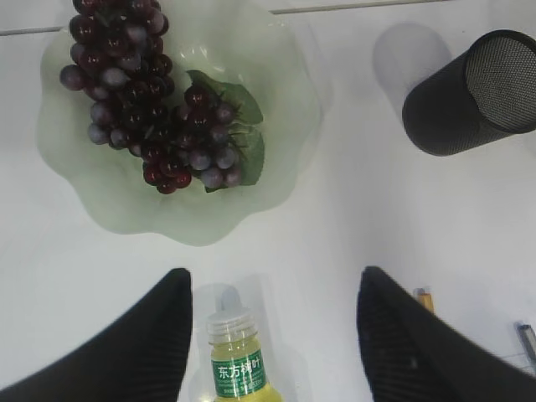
**Question:** How much do the fingers need to go left or right to get in line with the bottle @ x=240, y=380? Tell me briefly.
**Answer:** Just about 2.4 centimetres left.

**Question:** if the hand moves 10 centimetres straight ahead, does it still fall short of the bottle @ x=240, y=380
Reply YES or NO.
**Answer:** YES.

**Question:** Measure how far the bottle @ x=240, y=380 sits above or below the gripper's centerline in the wrist view. Tell me briefly.
**Answer:** Approximately 17.6 centimetres down.

